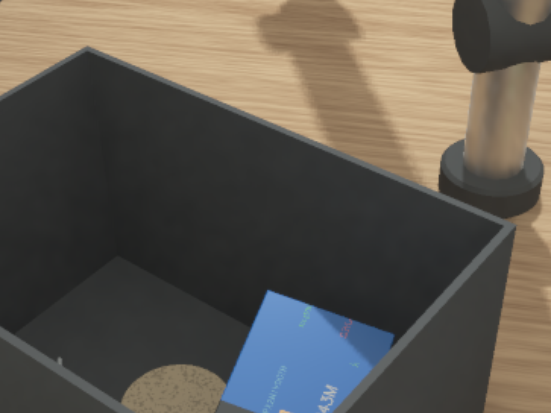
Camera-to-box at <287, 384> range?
0.678 metres
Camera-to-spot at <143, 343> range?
0.870 metres
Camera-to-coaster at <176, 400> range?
0.816 metres
